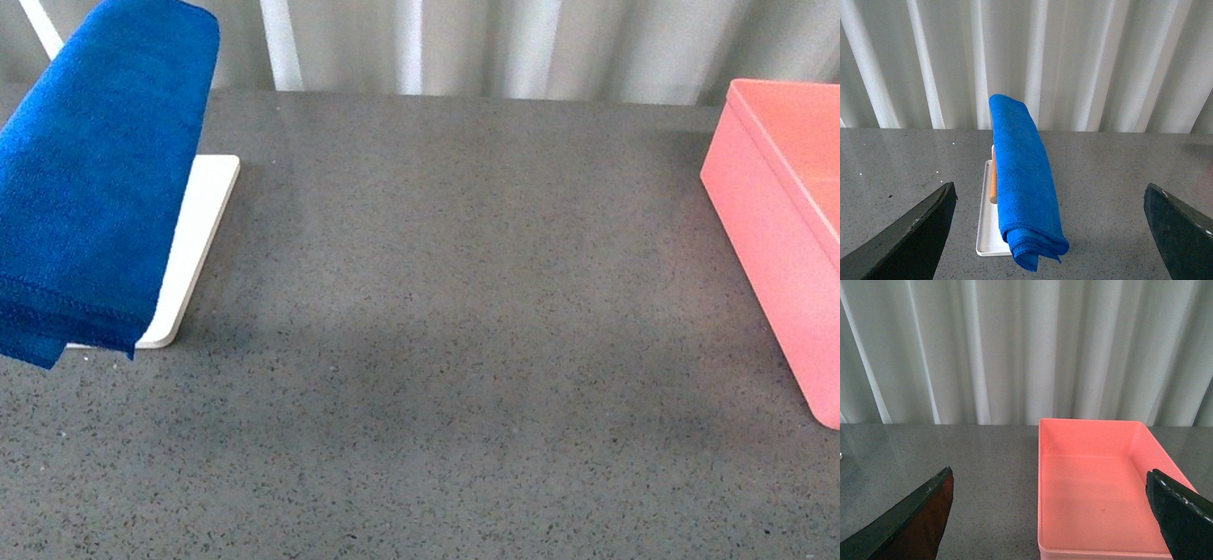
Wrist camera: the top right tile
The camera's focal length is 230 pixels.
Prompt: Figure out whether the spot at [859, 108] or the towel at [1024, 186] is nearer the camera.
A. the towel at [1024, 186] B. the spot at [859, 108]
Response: A

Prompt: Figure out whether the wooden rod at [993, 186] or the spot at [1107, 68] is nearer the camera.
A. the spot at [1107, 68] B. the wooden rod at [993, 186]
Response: B

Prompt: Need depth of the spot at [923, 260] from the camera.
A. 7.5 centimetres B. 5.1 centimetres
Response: A

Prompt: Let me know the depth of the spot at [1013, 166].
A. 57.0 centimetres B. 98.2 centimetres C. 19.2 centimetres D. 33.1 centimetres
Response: D

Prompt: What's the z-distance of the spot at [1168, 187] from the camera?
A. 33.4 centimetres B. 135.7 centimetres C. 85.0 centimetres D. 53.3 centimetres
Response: D

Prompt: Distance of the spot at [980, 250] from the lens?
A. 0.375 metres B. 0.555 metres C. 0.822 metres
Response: A

